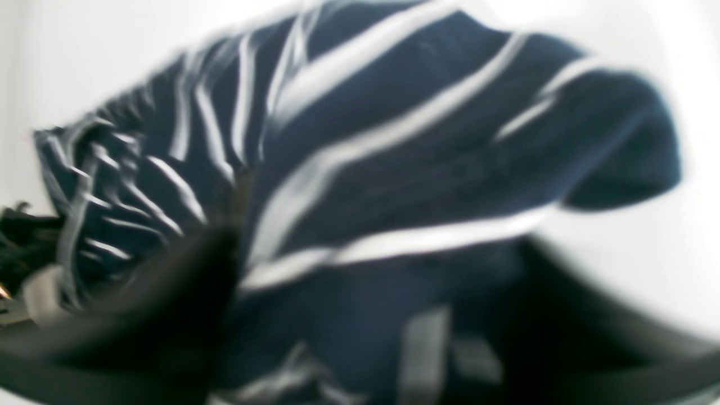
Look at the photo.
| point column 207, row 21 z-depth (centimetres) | 18.7 |
